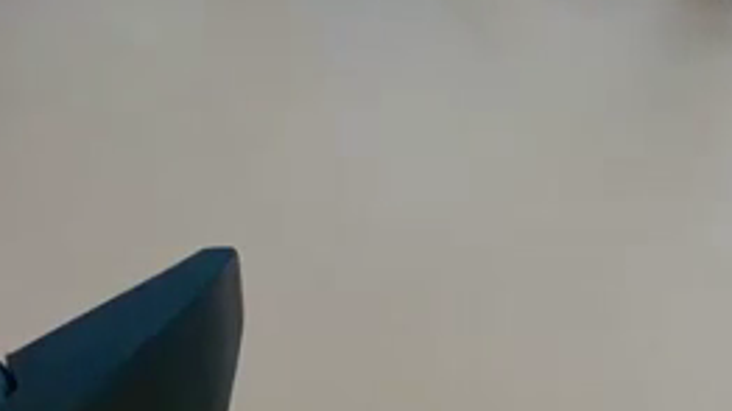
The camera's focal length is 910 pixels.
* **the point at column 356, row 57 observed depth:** 48.7 centimeters.
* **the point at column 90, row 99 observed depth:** 40.7 centimeters.
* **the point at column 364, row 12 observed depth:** 53.6 centimeters.
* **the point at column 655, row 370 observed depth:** 34.3 centimeters.
